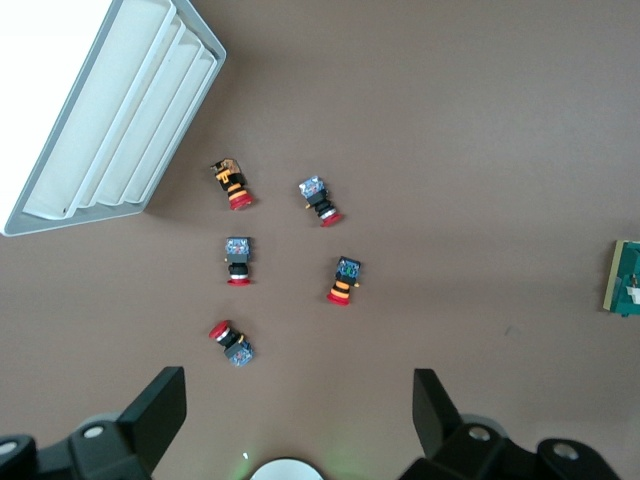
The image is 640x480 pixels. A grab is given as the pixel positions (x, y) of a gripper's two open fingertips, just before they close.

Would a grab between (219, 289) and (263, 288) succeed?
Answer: No

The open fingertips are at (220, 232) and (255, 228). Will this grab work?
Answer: No

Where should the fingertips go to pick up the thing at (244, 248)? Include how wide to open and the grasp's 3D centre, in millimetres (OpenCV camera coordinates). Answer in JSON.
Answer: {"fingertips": [[223, 259], [255, 260]], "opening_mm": 54, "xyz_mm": [-139, 27, 644]}

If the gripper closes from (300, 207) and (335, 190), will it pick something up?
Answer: Yes

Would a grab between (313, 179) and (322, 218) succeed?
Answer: No

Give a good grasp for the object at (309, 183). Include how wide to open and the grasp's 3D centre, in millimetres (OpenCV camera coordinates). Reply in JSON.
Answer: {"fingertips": [[306, 209], [334, 193]], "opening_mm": 52, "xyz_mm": [-4, -69, 630]}

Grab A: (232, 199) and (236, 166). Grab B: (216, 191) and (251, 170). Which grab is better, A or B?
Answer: B

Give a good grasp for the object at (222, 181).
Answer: [[220, 190], [249, 175]]

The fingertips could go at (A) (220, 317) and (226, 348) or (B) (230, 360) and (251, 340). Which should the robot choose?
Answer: B

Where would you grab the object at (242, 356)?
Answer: [[221, 352], [245, 332]]

